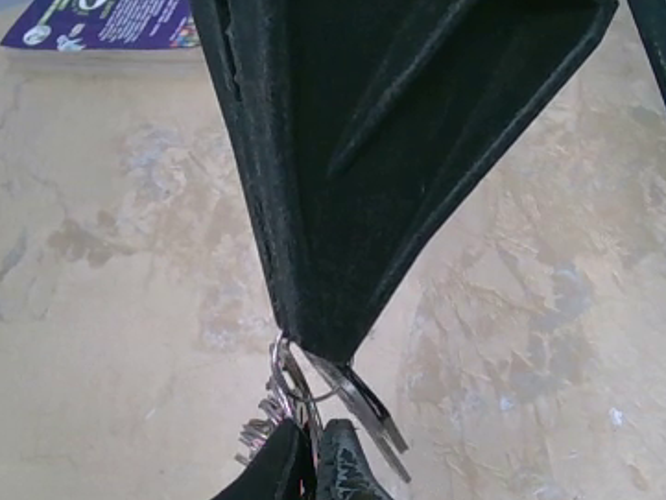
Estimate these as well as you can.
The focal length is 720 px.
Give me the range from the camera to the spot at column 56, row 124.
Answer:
Its depth is about 57.8 centimeters.
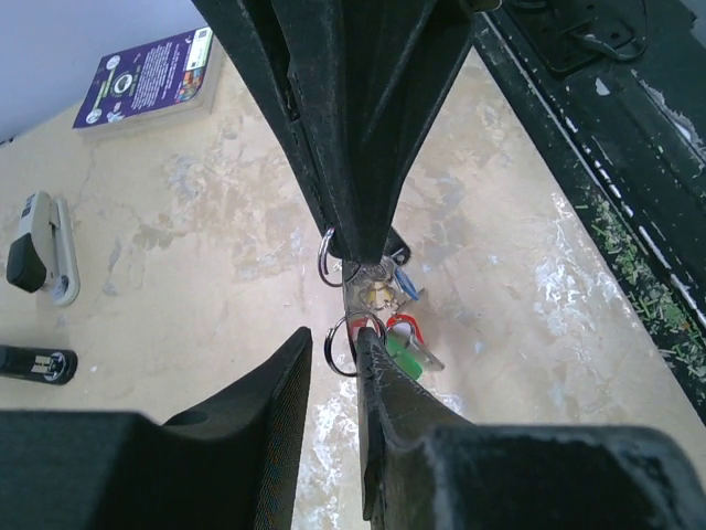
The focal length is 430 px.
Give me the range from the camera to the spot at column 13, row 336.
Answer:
Its depth is about 49.6 centimeters.
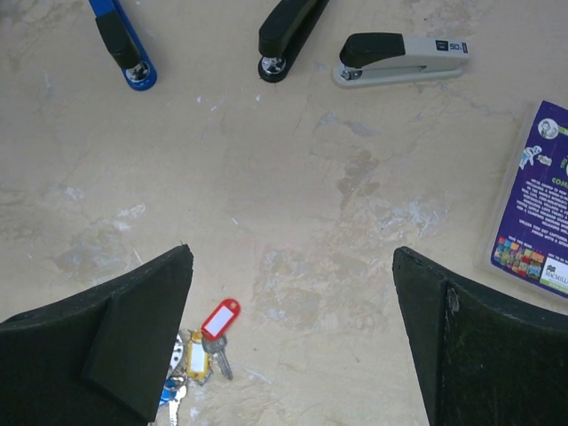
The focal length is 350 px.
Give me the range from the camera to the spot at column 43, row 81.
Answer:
Its depth is about 43.0 centimeters.
